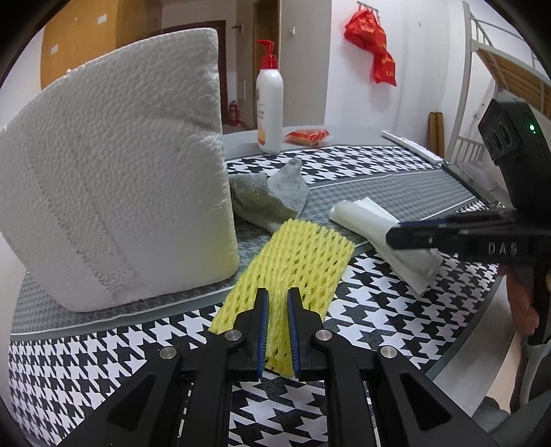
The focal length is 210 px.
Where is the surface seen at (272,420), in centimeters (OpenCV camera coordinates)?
(-0.2, 10.3, 8.8)

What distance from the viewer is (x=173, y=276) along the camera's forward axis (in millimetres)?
133

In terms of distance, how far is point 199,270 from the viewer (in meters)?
0.14

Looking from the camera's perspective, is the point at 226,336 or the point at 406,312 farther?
the point at 406,312

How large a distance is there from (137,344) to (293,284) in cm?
12.2

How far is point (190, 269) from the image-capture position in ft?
0.44

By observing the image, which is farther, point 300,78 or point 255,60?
point 255,60

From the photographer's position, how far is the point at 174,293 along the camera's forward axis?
148 mm

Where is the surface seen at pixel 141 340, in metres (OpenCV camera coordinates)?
(-0.098, 0.073, 0.117)

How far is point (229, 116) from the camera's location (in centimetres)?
317.0

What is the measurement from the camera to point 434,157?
37.1cm

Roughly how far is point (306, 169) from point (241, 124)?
3.44 m

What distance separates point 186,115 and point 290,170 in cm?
18.1

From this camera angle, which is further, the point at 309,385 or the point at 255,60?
the point at 255,60

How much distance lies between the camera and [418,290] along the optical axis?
5.85 inches

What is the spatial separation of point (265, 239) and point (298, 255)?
0.05 meters

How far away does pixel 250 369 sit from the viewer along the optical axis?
2.56 inches

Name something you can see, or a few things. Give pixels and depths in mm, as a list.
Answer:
- red snack packet (307,136): 363 mm
- desk (344,138): 433 mm
- white pump bottle (269,103): 276 mm
- small fire extinguisher (233,112): 3070 mm
- houndstooth cloth (396,279): 160 mm
